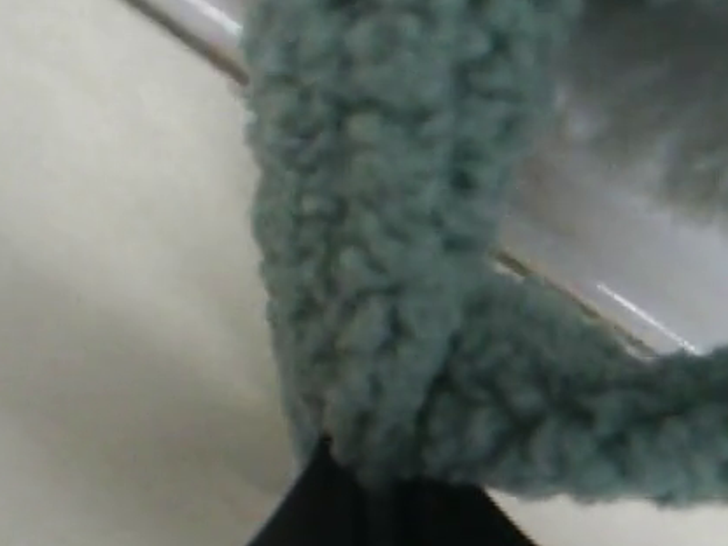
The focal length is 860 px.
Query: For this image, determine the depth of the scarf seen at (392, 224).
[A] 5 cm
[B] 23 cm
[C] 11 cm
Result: [C]
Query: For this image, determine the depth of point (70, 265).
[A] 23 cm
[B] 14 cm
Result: [B]
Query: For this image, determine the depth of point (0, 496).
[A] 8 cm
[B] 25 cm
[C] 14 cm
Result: [C]
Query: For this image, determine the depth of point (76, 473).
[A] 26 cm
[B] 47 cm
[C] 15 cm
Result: [C]
